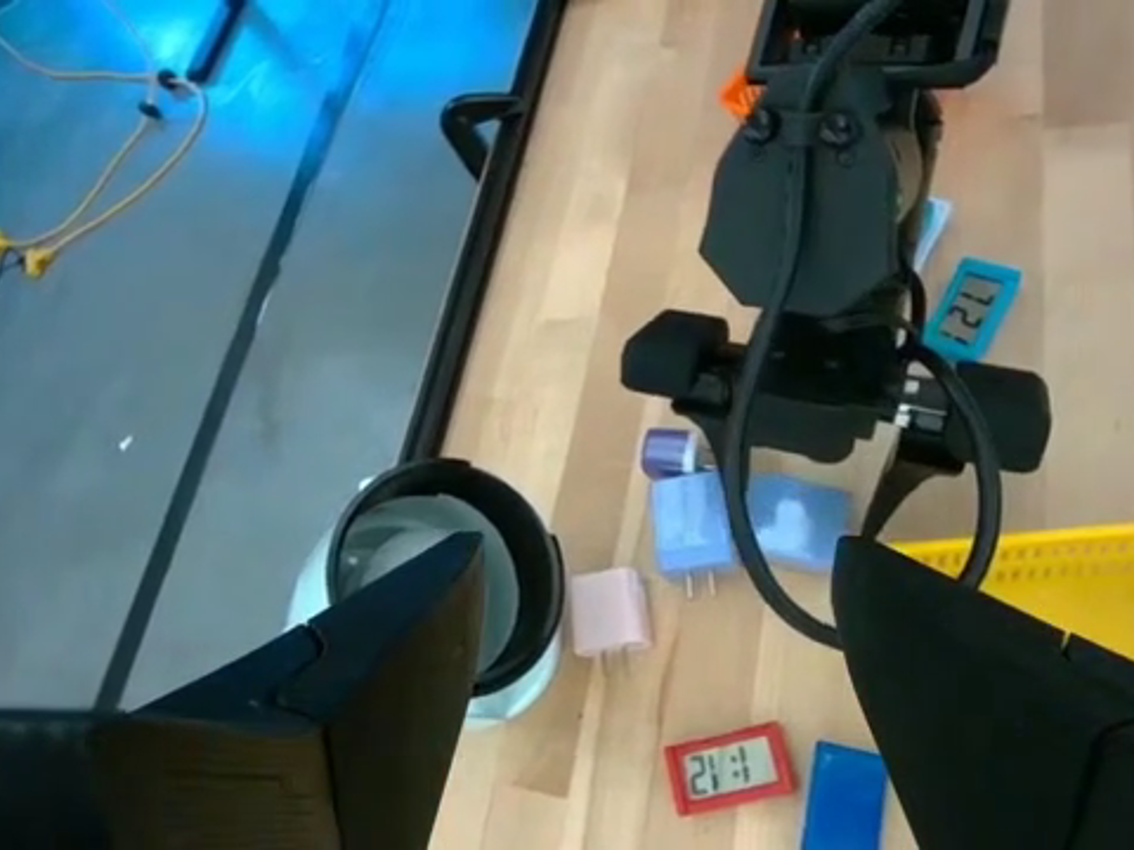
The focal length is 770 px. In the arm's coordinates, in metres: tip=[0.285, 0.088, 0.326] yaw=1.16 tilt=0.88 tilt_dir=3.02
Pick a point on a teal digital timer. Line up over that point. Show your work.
Teal digital timer: pixel (965, 322)
Where the gripper would land: (824, 753)
Error right in the image ≈ 0.112 m
Error up in the image ≈ 0.230 m
Image right, in the arm's axes = (cos(yaw), sin(yaw)) = (cos(1.16), sin(1.16)) = (0.399, 0.917)
Image up, in the arm's axes = (-sin(yaw), cos(yaw)) = (-0.917, 0.399)
Move = error right * image right + error up * image up = 0.112 * (0.399, 0.917) + 0.230 * (-0.917, 0.399) = (-0.166, 0.194) m
New position = tip + move = (0.285, 0.088) + (-0.166, 0.194) = (0.119, 0.282) m
Distance to move = sqrt((-0.166)^2 + 0.194^2) = 0.255 m
Lined up before the move (within 0.02 m)? 0.255 >= 0.02, so no
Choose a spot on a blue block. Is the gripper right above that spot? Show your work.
Blue block: pixel (849, 777)
Where the gripper would land: (824, 753)
Error right in the image ≈ 0.011 m
Error up in the image ≈ -0.012 m
Image right, in the arm's axes = (cos(yaw), sin(yaw)) = (cos(1.16), sin(1.16)) = (0.399, 0.917)
Image up, in the arm's axes = (-sin(yaw), cos(yaw)) = (-0.917, 0.399)
Move = error right * image right + error up * image up = 0.011 * (0.399, 0.917) + (-0.012) * (-0.917, 0.399) = (0.015, 0.005) m
New position = tip + move = (0.285, 0.088) + (0.015, 0.005) = (0.300, 0.093) m
Distance to move = sqrt(0.015^2 + 0.005^2) = 0.016 m
Lined up (within 0.02 m)? 0.016 < 0.02, so yes
